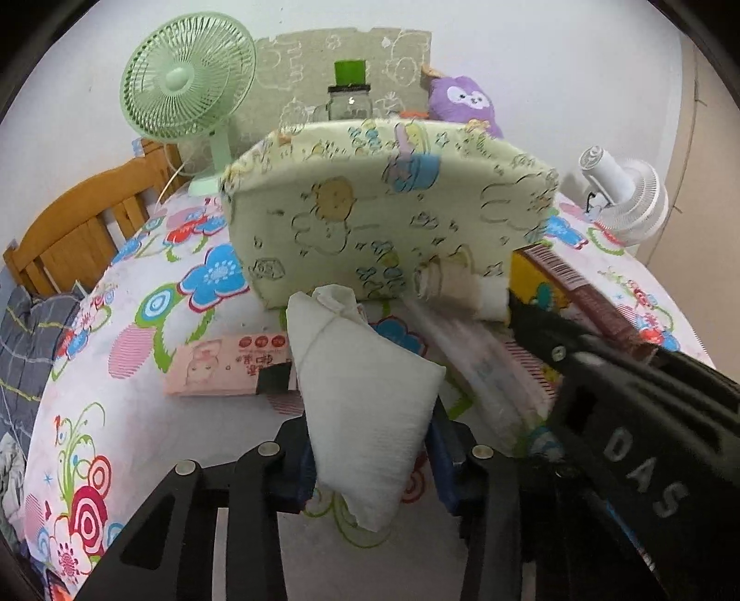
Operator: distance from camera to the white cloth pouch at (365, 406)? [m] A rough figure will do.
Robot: 0.09 metres from the camera.
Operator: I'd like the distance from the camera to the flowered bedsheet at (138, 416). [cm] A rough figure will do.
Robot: The flowered bedsheet at (138, 416) sits about 13 centimetres away.
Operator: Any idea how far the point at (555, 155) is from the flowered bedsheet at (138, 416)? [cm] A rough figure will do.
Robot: My estimate is 96 centimetres.
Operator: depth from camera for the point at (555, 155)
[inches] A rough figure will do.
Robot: Depth: 23 inches.
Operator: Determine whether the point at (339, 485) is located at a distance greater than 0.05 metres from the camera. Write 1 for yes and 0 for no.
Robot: 1
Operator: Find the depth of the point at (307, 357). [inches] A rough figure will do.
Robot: Close to 4 inches.
